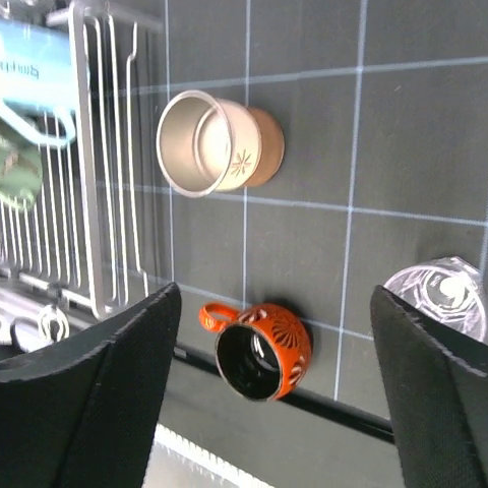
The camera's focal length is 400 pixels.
**Question:** Confirm or deny: the mug seen at (x=256, y=373) is wider than 18 centimeters. (Y/N)
**Answer:** N.

**Question:** How far does the camera sit from the mug seen at (x=256, y=373)? Answer in centimeters. Number only.
**Answer:** 37.4

**Question:** In the actual world, the cup seen at (x=218, y=144) is how far from the mug seen at (x=256, y=373)? Answer in centimeters. Number only.
**Answer:** 21.6

